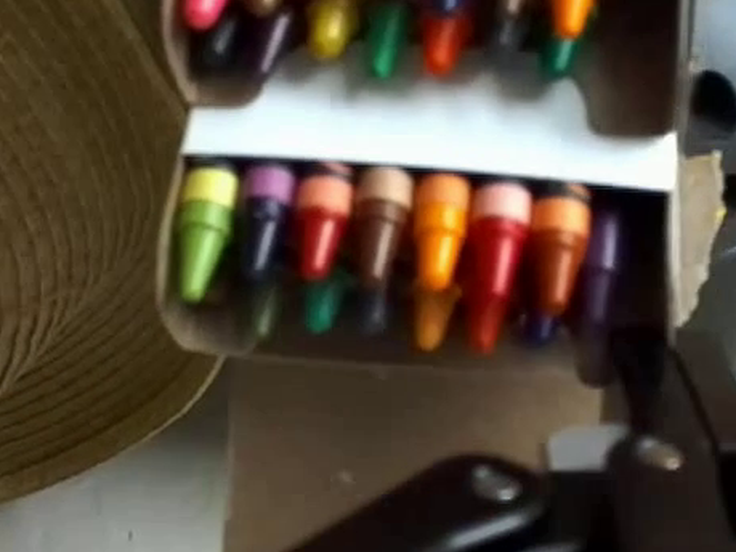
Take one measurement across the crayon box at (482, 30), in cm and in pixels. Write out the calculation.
True size: about 7.0 cm
Opposite edges: (160, 26), (689, 33)
Apparent size = sqrt((689 - 160)^2 + (33 - 26)^2) = 529 px
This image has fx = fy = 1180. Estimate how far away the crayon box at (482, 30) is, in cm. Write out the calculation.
Depth = focal length * true size / apparent size = 1180 * 7.0 / 529 = 15.6 cm
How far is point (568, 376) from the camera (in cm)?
16.7
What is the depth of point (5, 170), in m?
0.238
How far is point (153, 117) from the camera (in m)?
0.228
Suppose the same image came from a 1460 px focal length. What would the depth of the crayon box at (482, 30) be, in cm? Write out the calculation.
Depth = focal length * true size / apparent size = 1460 * 7.0 / 529 = 19.3 cm
